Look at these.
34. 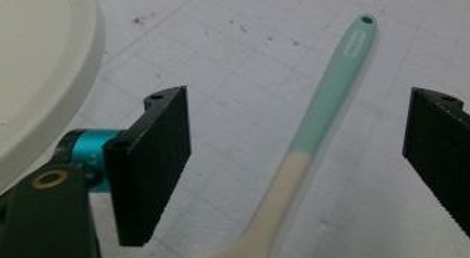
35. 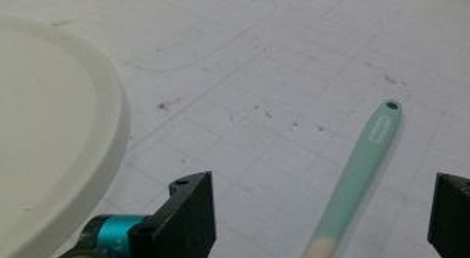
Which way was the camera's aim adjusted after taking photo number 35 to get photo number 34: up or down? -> down
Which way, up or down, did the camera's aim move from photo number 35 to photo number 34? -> down
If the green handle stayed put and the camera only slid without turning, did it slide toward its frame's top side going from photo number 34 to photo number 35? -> yes
